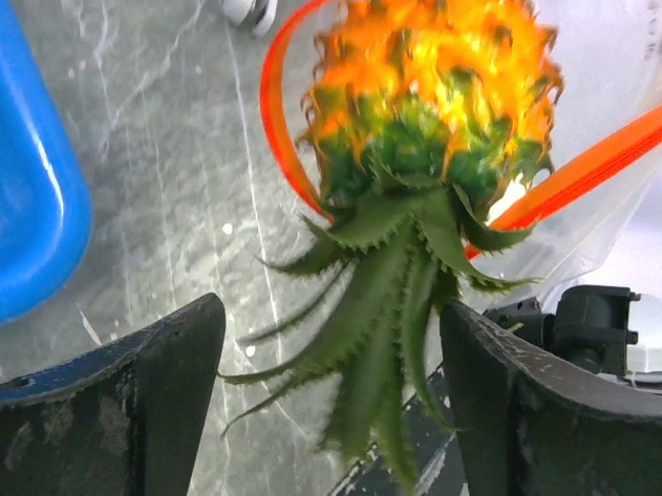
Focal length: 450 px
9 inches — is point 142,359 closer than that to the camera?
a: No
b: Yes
b

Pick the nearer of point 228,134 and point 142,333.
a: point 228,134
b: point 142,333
b

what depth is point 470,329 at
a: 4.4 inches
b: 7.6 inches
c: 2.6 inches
a

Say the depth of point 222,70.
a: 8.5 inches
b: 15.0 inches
b

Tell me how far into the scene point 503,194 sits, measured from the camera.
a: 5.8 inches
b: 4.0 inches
a

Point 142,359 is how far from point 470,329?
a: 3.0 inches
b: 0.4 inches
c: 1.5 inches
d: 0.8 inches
a

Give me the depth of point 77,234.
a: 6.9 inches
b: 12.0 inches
a

